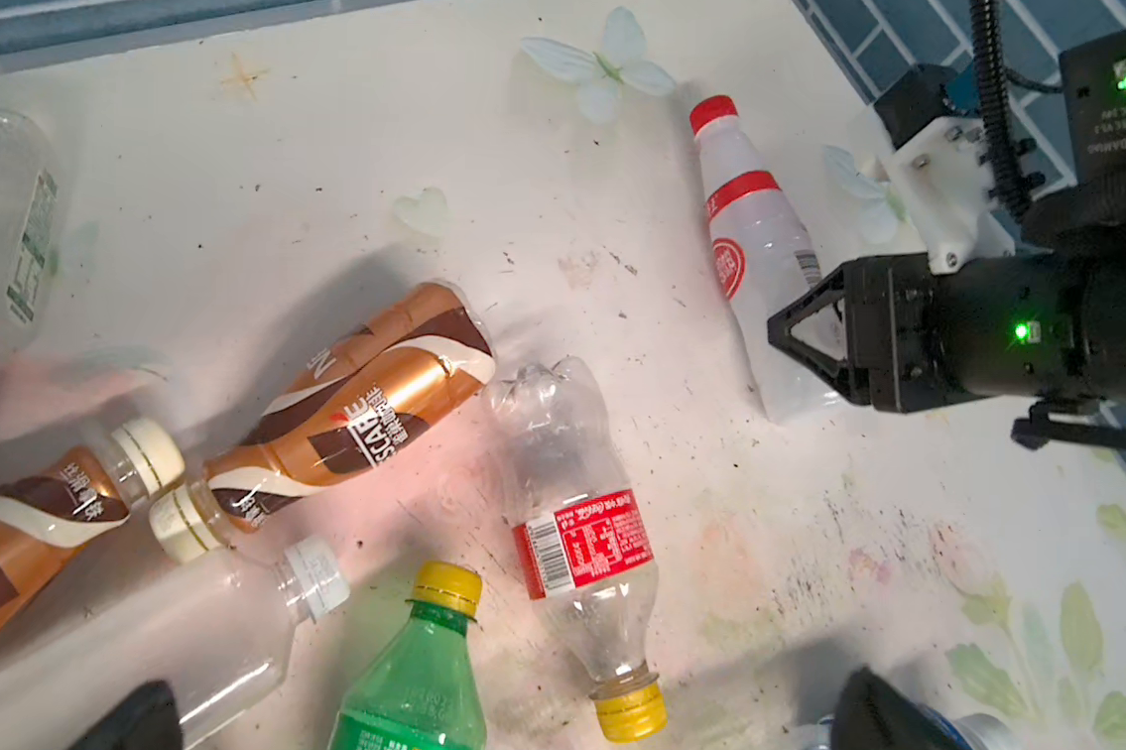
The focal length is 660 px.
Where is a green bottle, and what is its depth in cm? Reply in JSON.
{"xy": [406, 742], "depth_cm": 25.0}
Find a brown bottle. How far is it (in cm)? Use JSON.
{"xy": [393, 378], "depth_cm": 30.5}
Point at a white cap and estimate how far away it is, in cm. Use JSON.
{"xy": [313, 564], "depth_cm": 28.3}
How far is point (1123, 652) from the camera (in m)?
0.413
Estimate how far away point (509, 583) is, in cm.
34.2
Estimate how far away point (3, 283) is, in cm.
29.6
